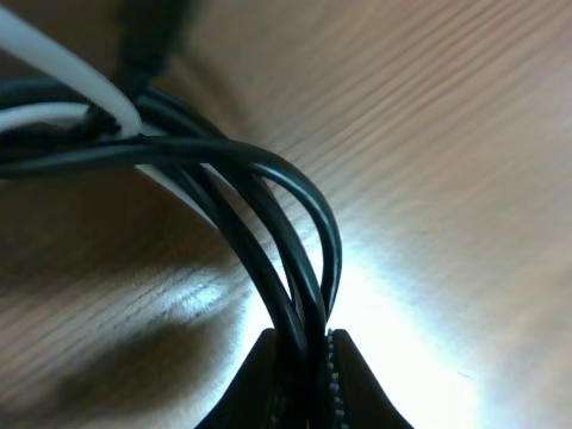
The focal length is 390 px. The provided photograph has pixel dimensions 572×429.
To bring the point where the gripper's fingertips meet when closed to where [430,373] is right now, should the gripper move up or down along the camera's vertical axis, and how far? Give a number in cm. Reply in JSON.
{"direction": "down", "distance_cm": 3.3}

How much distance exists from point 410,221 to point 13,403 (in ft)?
0.44

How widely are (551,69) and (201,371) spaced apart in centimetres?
16.6

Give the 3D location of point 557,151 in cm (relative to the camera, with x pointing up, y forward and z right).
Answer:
(2.5, 14.9, 10.9)

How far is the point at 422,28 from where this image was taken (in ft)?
0.40

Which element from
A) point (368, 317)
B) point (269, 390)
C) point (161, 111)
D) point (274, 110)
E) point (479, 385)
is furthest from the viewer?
point (479, 385)

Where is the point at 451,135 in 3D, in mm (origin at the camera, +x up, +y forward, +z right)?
(28, 133, 58)

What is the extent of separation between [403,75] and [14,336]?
13.8 centimetres

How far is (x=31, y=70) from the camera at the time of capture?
0.09 meters

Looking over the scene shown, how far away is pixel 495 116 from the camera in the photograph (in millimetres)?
137

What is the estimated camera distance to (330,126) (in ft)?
0.40

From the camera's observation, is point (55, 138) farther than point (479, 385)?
No

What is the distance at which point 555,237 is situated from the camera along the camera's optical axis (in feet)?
0.53

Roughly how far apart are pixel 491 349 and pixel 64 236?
6.74 inches

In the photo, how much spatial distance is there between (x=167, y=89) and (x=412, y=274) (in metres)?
0.10

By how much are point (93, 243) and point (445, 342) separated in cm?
13.6

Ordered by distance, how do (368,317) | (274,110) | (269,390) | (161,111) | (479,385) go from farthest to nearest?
1. (479,385)
2. (368,317)
3. (274,110)
4. (161,111)
5. (269,390)

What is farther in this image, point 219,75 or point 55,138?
point 219,75

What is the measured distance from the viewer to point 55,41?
9.6 cm

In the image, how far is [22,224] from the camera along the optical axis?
0.340 ft

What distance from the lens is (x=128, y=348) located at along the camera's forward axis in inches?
4.72

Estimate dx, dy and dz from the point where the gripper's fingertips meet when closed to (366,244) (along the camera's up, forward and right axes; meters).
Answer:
(0.023, 0.040, 0.024)

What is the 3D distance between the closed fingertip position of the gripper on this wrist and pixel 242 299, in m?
0.04

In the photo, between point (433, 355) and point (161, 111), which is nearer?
point (161, 111)

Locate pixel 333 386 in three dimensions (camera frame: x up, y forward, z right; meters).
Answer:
(-0.033, 0.073, 0.009)

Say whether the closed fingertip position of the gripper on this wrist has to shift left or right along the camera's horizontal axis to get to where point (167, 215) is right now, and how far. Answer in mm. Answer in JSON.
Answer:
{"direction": "left", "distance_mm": 38}

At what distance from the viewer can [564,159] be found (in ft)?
0.50
